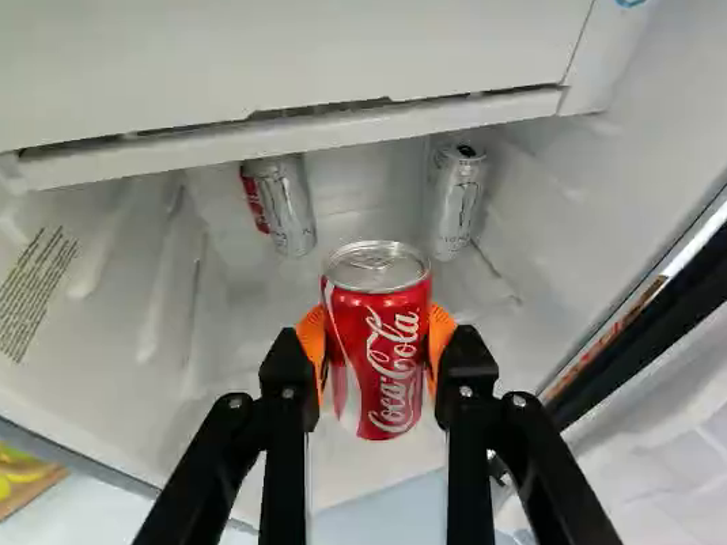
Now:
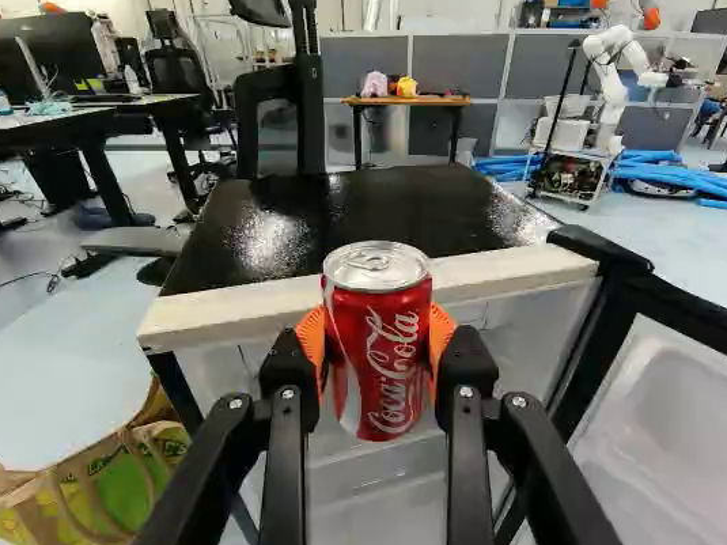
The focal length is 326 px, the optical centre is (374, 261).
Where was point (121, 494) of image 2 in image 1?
hidden
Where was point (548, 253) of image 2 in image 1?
out of view
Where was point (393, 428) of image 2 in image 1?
moved
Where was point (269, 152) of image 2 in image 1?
out of view
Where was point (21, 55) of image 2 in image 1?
out of view
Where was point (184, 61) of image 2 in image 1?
out of view
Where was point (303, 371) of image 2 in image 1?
on the gripper
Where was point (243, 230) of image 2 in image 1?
out of view
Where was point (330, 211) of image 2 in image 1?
out of view
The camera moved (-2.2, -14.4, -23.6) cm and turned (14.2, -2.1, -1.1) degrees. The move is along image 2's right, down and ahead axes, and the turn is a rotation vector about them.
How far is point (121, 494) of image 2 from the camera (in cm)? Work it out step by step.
Same point in image 1: hidden, so can't triangulate
Depth ≈ 72.7 cm
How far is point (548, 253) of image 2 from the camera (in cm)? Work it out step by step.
Same point in image 1: out of view, so can't triangulate
Depth ≈ 35.2 cm
